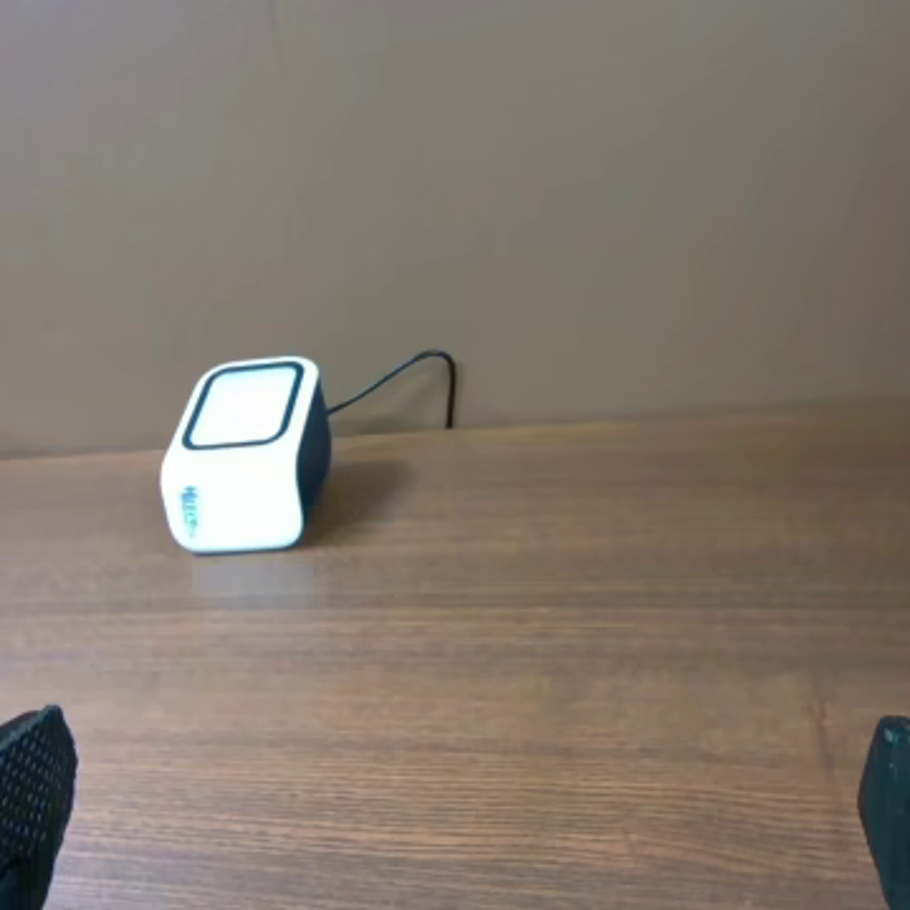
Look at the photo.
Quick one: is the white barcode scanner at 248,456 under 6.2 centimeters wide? no
